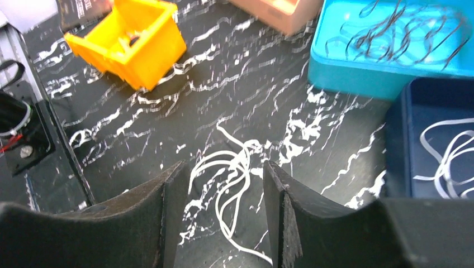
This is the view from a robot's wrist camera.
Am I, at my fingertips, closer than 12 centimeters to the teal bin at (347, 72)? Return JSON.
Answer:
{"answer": false}
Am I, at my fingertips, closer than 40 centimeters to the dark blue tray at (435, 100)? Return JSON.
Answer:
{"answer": true}
